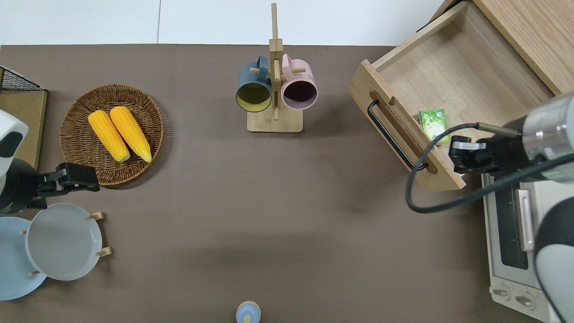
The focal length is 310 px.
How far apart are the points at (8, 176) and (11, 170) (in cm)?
1.0
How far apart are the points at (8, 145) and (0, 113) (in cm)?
3.8
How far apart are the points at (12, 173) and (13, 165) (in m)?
0.013
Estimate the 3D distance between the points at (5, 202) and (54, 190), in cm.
7.6
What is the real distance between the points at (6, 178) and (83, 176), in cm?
9.1
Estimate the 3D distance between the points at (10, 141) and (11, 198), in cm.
7.7
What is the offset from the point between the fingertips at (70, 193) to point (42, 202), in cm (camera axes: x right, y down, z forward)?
-3.9, 1.5, -0.9
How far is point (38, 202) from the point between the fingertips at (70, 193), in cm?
4.5
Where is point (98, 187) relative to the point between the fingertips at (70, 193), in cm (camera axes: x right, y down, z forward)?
4.7, -1.0, 0.0
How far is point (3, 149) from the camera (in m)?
0.340
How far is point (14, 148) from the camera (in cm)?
35.2
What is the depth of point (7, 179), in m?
0.365
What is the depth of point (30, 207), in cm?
48.5
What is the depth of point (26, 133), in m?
0.359
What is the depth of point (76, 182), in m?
0.441
